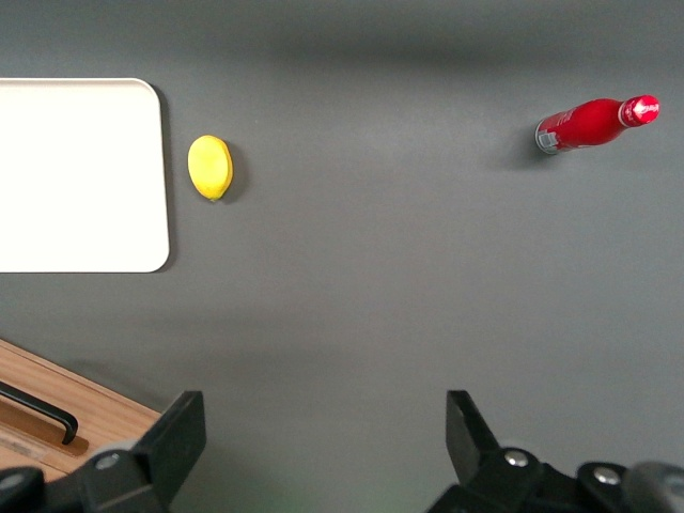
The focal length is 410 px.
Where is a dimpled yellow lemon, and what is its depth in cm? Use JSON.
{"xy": [210, 162], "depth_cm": 54.5}
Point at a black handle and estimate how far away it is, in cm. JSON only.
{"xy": [8, 390], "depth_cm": 49.3}
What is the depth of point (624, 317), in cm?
62.5
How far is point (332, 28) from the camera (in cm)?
55.8
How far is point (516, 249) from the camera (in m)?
0.61
